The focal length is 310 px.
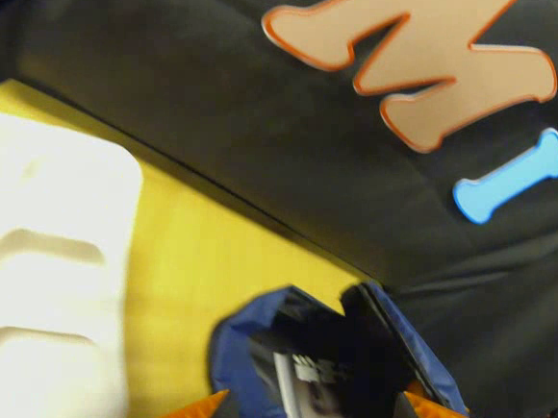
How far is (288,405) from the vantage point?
1.094 feet

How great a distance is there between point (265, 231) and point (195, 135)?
282 mm

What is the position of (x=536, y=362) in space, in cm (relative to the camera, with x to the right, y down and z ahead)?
(65.1, 41.1, 48.1)

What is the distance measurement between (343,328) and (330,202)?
248mm

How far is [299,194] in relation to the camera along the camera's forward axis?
533 mm

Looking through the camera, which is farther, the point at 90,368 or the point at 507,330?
the point at 507,330

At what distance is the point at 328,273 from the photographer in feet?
2.29

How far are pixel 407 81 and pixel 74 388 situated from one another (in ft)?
1.51

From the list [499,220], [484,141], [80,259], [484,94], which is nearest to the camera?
[80,259]

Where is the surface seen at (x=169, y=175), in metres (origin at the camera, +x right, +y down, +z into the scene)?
(-0.202, -0.077, 0.547)

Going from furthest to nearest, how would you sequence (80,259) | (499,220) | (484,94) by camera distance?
(499,220) → (484,94) → (80,259)

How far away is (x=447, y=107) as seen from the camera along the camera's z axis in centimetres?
35.2

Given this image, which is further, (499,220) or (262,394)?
(499,220)

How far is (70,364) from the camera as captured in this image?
140mm

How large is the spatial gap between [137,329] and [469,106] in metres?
0.56

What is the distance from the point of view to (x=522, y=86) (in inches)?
11.43

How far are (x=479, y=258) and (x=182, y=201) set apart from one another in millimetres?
710

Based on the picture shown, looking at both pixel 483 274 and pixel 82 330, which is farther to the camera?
pixel 483 274

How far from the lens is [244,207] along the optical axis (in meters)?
0.60

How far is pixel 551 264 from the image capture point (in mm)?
600

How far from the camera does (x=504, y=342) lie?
0.58 meters

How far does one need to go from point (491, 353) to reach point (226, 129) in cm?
86.5

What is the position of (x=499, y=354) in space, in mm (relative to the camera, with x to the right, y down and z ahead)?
(585, 415, 575)
